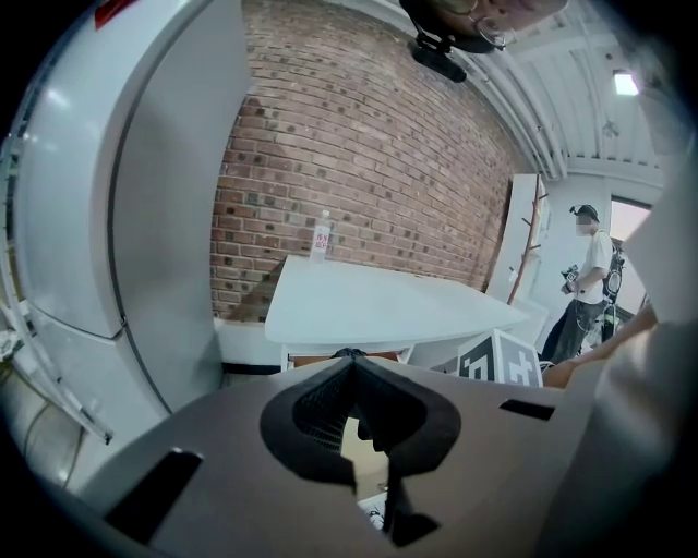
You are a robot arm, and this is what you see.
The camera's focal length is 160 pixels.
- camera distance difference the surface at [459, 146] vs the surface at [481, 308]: 22.8 cm
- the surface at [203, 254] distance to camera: 50.9 cm
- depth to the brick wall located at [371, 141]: 67.5 cm
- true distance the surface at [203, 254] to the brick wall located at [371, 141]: 91.2 cm
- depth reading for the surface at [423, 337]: 31.3 cm
